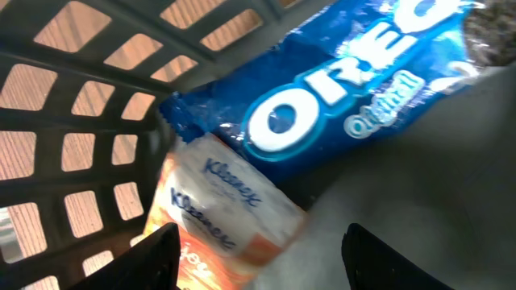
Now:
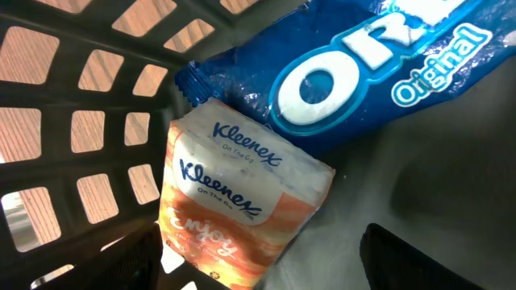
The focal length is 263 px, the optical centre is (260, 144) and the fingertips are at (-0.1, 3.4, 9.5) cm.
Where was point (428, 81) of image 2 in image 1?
[376, 116]
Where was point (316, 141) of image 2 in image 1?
[282, 166]
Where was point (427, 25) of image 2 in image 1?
[374, 69]
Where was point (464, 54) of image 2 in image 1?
[404, 96]
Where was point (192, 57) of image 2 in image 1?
[177, 87]
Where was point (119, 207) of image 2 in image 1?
[104, 222]
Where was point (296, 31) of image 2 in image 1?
[265, 69]
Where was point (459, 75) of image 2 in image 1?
[402, 113]
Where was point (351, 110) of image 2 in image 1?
[312, 140]
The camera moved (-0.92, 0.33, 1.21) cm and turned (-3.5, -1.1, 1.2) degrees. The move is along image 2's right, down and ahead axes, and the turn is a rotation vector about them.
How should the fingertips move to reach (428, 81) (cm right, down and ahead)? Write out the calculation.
Same point in image 1: (376, 116)
Lens distortion: small
Without the rotation = (376, 116) rotated by (3.5, 1.1, -1.2) degrees = (382, 97)
Disparity in x = 382 − 428 = -46 px
Pixels from centre = 382 − 260 = 122 px
Depth = (focal length × move right − pixels from centre × move ahead) / disparity = (263 × (-0.92) − 122 × 1.21) / (-46) = (-241.96 − 147.62) / (-46) = -389.58 / (-46) = 8.5 cm
Right of the camera = (x − centre x) × depth / focal length = (428 − 260) × 8.5 / 263 = 5.4 cm
Down from the camera = (y − centre y) × depth / focal length = (81 − 144) × 8.5 / 263 = -2.0 cm
Offset = (right, down, depth) − fingertips = (5.4, -2.0, 8.5) − (-0.1, 3.4, 9.5) = (5.5, -5.4, -1.0) cm
If I closed now, would that point be between the fingertips? no
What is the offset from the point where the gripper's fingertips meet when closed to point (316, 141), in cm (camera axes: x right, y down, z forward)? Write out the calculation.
Same point in image 1: (282, 166)
Lens distortion: small
Without the rotation = (282, 166) rotated by (3.5, 1.1, -1.2) degrees = (287, 149)
Disparity in x = 287 − 316 = -29 px
Pixels from centre = 287 − 260 = 27 px
Depth = (focal length × move right − pixels from centre × move ahead) / disparity = (263 × (-0.92) − 27 × 1.21) / (-29) = (-241.96 − 32.67) / (-29) = -274.63 / (-29) = 9.5 cm
Right of the camera = (x − centre x) × depth / focal length = (316 − 260) × 9.5 / 263 = 2.0 cm
Down from the camera = (y − centre y) × depth / focal length = (141 − 144) × 9.5 / 263 = -0.1 cm
Offset = (right, down, depth) − fingertips = (2.0, -0.1, 9.5) − (-0.1, 3.4, 9.5) = (2.1, -3.5, 0.0) cm
If I closed now, would that point be between the fingertips? no
